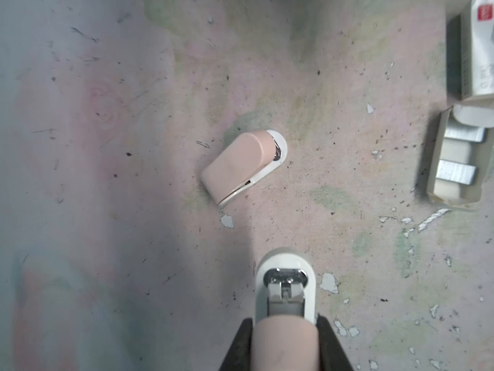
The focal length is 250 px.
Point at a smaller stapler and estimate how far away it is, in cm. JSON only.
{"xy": [256, 153], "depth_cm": 14.5}
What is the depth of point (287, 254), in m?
0.100
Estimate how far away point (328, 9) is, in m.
0.176
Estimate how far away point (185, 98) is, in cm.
19.8
